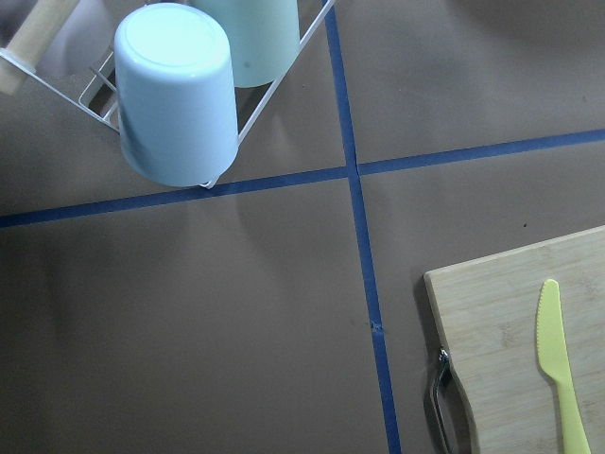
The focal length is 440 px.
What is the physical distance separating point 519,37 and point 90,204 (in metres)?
0.393

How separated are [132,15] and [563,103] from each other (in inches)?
13.51

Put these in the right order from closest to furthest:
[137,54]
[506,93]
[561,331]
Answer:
[137,54], [561,331], [506,93]

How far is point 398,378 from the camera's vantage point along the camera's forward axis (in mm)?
362

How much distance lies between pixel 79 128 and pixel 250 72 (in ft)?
0.610

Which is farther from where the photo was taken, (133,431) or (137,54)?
(133,431)

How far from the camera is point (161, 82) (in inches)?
8.52

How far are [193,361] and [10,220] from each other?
0.195 metres

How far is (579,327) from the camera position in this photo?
0.350m

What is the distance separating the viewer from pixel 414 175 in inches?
14.61

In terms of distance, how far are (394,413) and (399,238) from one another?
14.4cm

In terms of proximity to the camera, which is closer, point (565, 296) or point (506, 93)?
point (565, 296)

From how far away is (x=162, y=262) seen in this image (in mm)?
368

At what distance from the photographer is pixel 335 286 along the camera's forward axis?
1.203ft

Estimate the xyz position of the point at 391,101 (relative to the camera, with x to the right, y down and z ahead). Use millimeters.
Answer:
(76, -109, 374)

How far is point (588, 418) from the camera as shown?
34.7cm

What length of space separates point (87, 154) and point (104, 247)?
8.0 cm

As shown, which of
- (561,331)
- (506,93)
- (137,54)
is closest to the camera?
(137,54)

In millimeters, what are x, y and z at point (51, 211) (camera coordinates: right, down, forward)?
(-212, -15, 370)

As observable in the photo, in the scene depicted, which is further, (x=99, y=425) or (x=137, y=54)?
(x=99, y=425)

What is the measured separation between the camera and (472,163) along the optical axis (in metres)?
0.371

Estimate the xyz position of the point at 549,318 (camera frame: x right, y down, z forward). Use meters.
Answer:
(0.197, 0.071, 0.350)

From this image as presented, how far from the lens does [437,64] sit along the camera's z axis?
376mm
